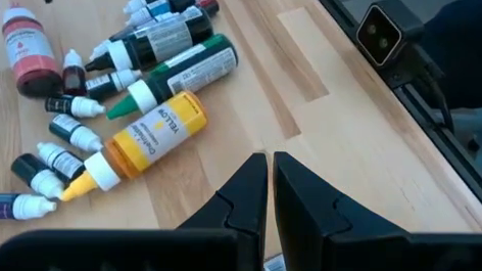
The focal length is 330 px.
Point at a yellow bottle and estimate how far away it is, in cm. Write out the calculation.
Pixel: (176, 120)
Edges: (65, 200), (199, 101)
Span in the image = sqrt((199 - 65)**2 + (200 - 101)**2) = 167 px
Physical span ~ 12.0 cm
Distance = focal length * physical span / span in the image = 330 * 12.0 / 167 = 23.7 cm
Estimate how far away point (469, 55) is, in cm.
58.6
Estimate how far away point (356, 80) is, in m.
0.313
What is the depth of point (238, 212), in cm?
6.6
